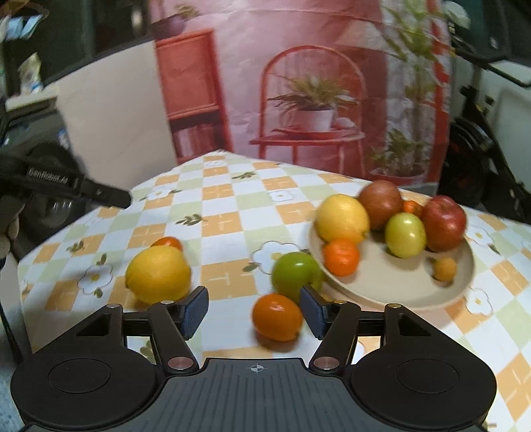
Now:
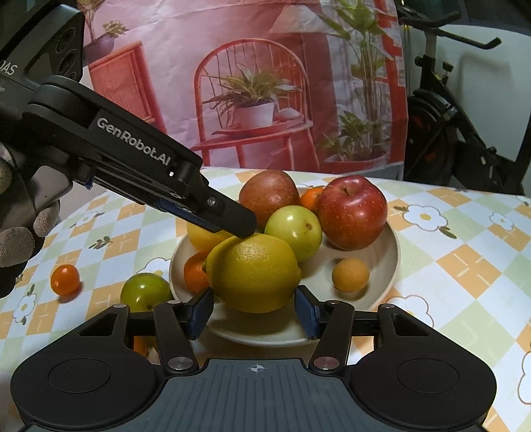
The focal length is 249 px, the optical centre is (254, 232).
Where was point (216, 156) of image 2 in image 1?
[272, 153]
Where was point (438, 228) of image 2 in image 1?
[488, 245]
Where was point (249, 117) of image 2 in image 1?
[308, 121]
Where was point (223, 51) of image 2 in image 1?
[292, 53]
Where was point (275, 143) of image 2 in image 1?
[329, 149]
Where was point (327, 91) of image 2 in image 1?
[380, 108]
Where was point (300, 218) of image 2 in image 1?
[415, 223]
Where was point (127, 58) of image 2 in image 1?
[198, 43]
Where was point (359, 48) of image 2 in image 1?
[414, 71]
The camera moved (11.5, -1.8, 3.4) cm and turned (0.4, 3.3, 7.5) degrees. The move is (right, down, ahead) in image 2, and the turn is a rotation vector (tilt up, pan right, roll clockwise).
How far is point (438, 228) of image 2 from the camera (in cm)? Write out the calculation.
In image 1: (488, 245)
Lens distortion: too large to triangulate
Depth ≈ 21.3 cm
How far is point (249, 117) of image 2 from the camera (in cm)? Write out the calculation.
In image 1: (308, 121)
Lens distortion: too large to triangulate
Depth ≈ 80.8 cm
